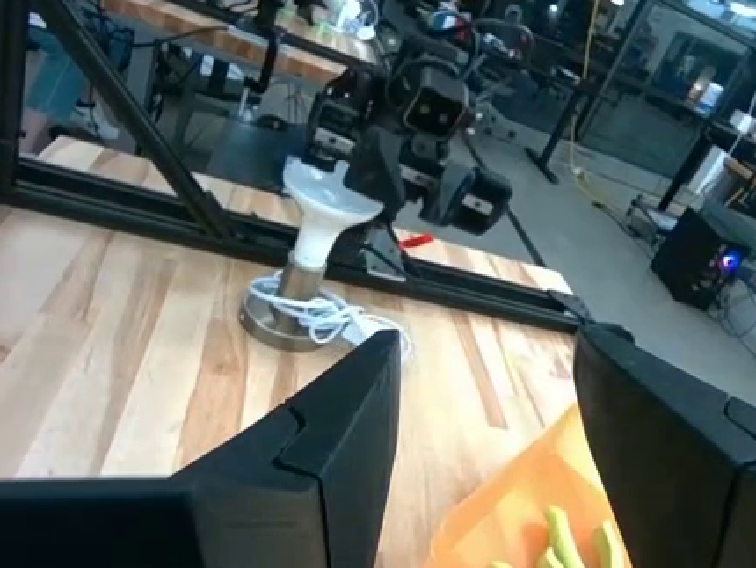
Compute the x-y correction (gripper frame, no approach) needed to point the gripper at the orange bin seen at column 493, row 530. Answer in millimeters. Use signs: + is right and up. 29, -317
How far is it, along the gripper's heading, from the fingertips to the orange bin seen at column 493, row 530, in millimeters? 267
